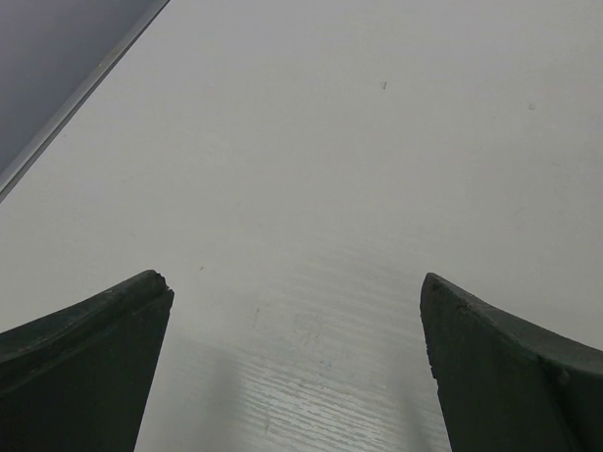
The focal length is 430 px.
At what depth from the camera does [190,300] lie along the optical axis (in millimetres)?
216

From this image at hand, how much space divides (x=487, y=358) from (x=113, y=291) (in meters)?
0.098

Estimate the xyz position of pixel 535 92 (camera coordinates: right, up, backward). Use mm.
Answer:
(155, 88, -278)

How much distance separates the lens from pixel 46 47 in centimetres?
32.4

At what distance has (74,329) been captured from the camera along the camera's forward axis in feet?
0.292

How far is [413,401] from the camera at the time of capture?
7.14 inches

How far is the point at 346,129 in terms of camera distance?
27.2 centimetres

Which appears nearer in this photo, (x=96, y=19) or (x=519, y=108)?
(x=519, y=108)

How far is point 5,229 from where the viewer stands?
0.250 metres

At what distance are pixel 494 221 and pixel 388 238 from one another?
58 millimetres

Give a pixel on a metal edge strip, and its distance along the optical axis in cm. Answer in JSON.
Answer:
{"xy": [28, 159], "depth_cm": 29.4}

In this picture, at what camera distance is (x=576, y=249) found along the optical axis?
214 millimetres

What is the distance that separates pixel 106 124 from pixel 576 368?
301mm

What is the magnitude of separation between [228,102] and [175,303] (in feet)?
0.487

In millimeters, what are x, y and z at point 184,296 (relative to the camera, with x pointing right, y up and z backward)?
(-60, -36, -217)

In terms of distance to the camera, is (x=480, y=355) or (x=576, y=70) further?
(x=576, y=70)

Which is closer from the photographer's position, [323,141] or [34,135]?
[323,141]

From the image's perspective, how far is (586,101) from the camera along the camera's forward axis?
0.270 meters
